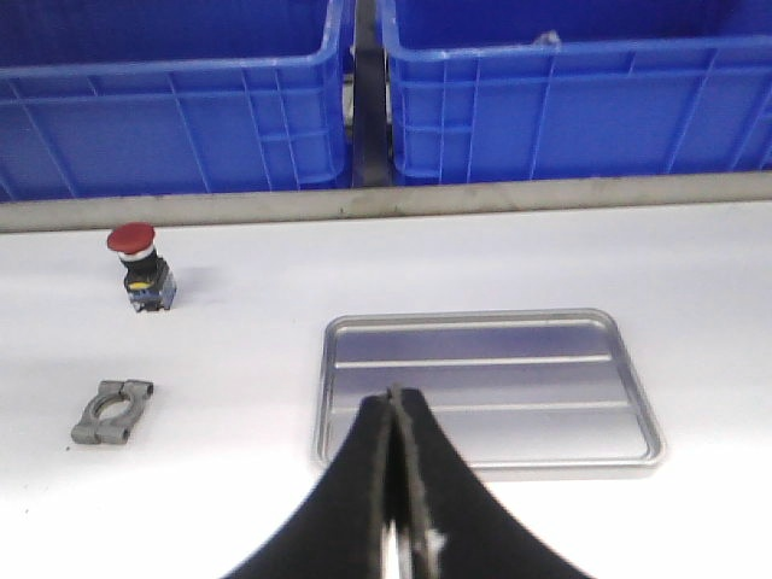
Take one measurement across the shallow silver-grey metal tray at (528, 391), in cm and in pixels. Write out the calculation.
Real span ~ 23.1 cm
Edge pixels: (322, 389), (641, 389)
Span in the image = 641 - 322 = 319 px
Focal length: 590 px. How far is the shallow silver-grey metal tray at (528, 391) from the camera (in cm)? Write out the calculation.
Depth = focal length * real span / span in the image = 590 * 23.1 / 319 = 42.7 cm
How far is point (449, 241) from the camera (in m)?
0.581
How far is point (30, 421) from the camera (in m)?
0.445
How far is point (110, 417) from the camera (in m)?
0.427
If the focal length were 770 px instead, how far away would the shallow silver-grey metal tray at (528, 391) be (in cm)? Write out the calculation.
Depth = focal length * real span / span in the image = 770 * 23.1 / 319 = 55.8 cm
